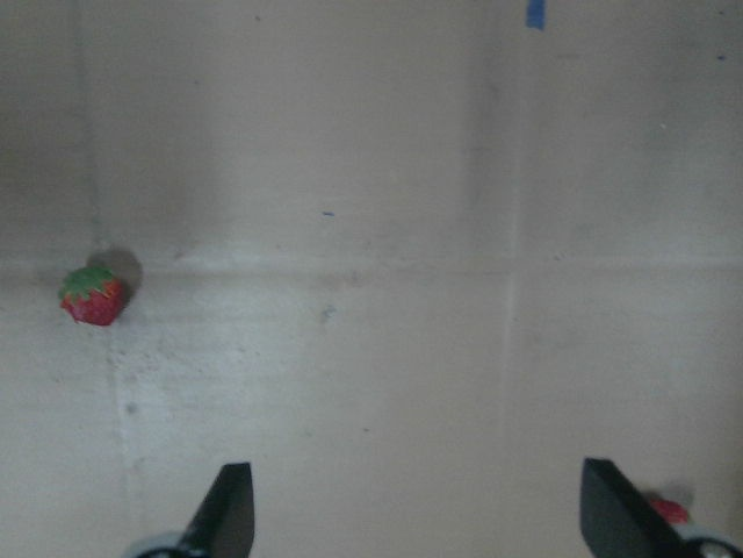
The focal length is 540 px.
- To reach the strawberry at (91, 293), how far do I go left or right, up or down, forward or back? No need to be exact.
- 17 centimeters to the left, 4 centimeters up and 15 centimeters forward
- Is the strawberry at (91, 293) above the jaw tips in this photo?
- yes
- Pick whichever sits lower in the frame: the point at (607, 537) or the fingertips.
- the point at (607, 537)
